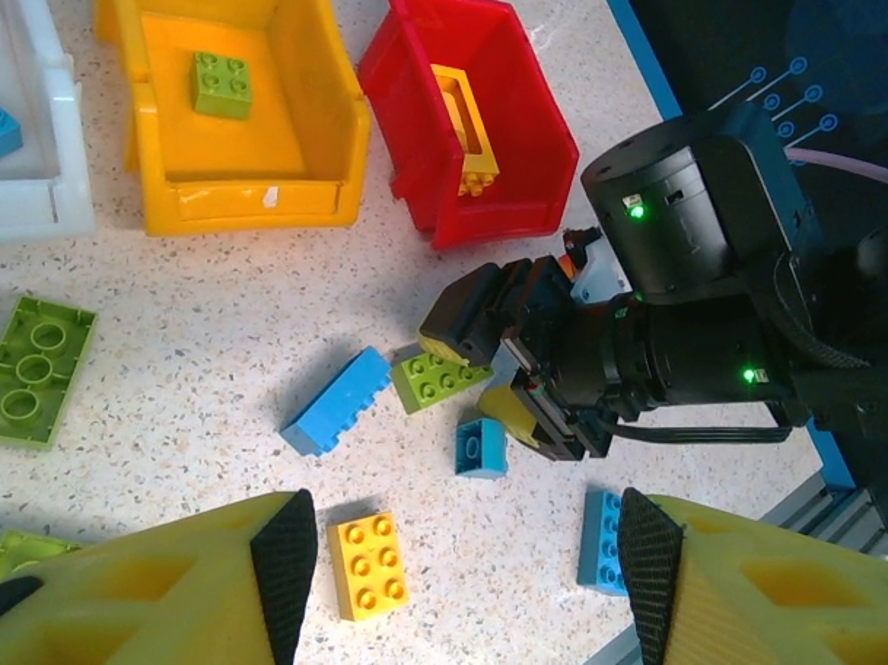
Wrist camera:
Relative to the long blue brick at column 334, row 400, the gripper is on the right.
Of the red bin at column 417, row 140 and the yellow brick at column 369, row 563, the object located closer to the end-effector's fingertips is the yellow brick.
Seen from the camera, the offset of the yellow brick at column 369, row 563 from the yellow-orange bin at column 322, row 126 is 4.0 cm right, 24.7 cm down and 6.4 cm back.
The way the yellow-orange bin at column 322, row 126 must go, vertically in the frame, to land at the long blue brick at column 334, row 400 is down.
